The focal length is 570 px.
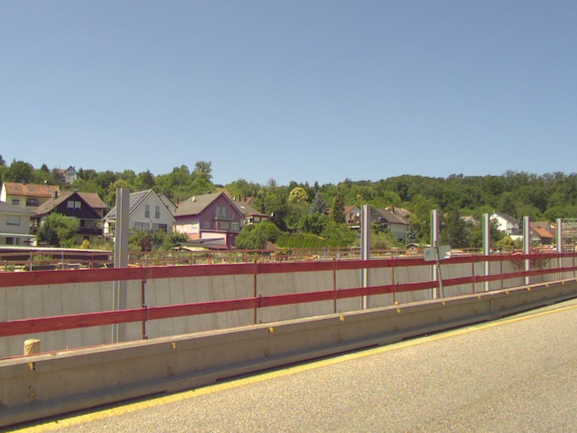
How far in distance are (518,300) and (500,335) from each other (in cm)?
375

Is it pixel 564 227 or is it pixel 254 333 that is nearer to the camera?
pixel 564 227

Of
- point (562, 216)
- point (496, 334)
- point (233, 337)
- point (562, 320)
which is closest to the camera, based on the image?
point (496, 334)

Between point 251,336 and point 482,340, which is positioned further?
point 251,336

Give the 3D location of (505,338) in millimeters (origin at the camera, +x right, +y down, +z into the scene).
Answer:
(3237, 1808, 9510)

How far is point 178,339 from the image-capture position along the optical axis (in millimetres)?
39621

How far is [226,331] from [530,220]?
842 inches

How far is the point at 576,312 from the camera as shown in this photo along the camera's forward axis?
13.2 meters

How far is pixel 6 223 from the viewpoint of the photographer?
241 feet

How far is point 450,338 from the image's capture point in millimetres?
9302

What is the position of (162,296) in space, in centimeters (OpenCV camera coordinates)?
(-899, 548, 3940)

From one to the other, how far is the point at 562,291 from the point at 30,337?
89.6ft

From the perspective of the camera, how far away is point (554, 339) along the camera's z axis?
9469 mm

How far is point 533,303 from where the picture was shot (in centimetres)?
1381

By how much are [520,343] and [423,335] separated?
51.2 inches

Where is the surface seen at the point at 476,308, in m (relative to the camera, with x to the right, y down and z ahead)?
(3.36, 1.65, 11.33)

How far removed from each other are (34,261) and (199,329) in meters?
13.7

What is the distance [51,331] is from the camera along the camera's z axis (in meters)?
32.5

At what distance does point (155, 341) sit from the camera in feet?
125

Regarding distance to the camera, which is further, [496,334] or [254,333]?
[254,333]

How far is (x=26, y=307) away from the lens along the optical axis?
104 feet

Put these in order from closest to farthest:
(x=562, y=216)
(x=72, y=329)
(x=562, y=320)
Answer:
(x=562, y=320) → (x=72, y=329) → (x=562, y=216)

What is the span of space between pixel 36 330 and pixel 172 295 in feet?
35.2
